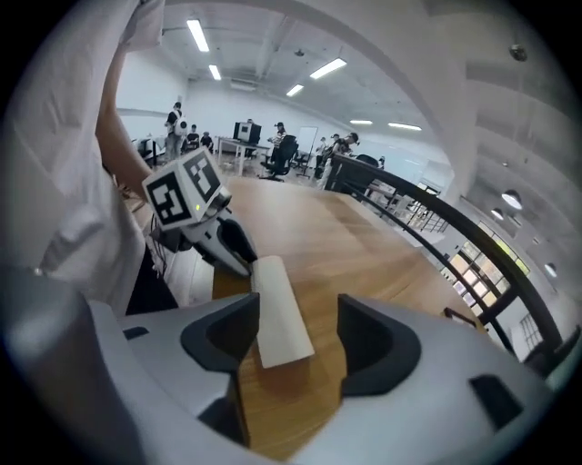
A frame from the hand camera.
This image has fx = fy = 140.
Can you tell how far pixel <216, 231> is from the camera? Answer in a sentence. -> From the lens, pixel <216, 231> is about 18.0 centimetres away.
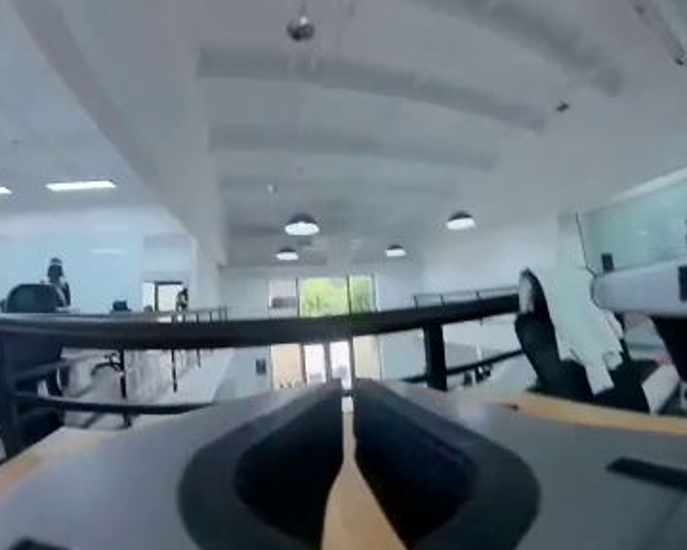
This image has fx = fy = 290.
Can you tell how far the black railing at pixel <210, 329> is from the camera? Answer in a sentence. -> From the lens, the black railing at pixel <210, 329> is about 75.2 centimetres away.
